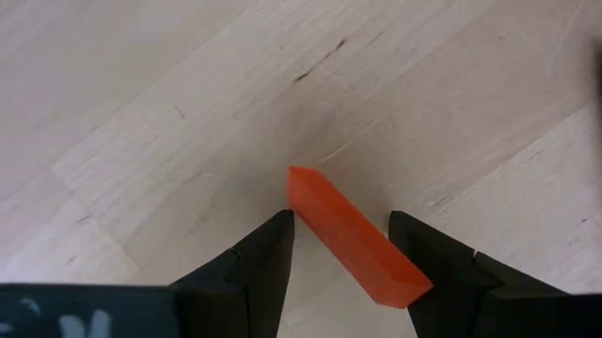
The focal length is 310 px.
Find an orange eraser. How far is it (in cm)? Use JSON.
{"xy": [388, 275], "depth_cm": 7.1}
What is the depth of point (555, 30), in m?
0.095
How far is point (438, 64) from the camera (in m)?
0.096
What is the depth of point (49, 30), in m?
0.090
